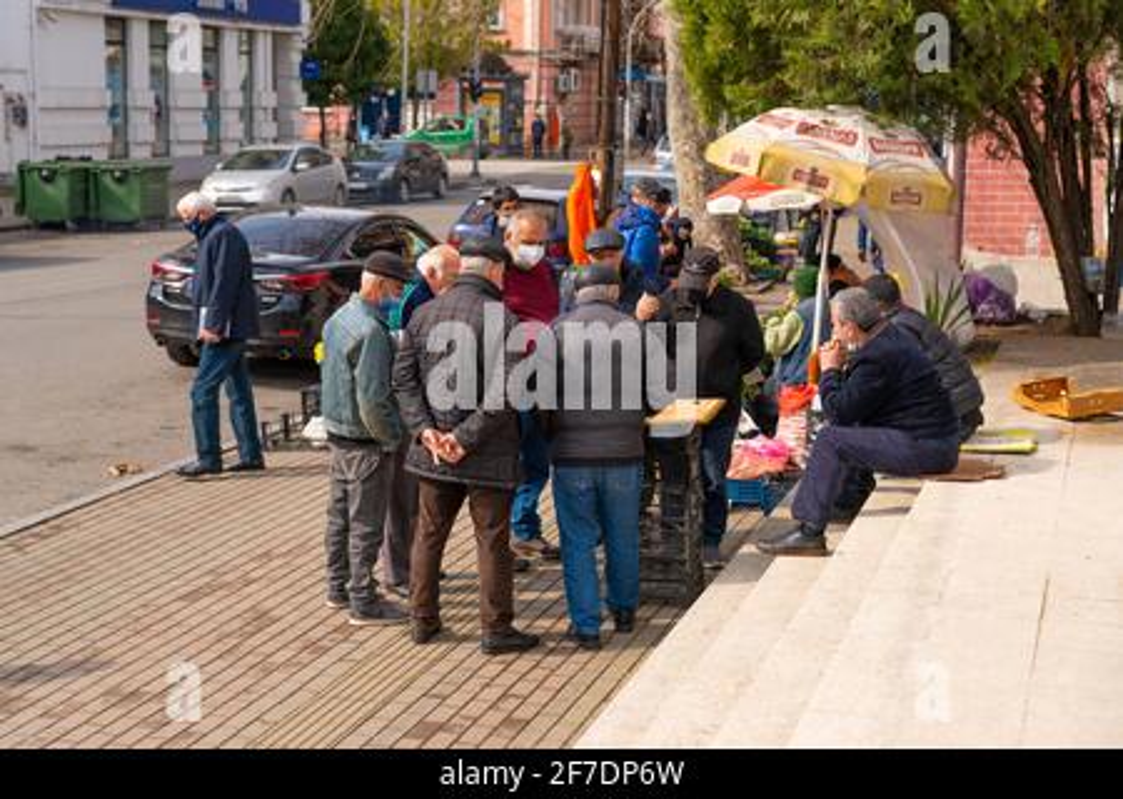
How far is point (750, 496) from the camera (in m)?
10.625
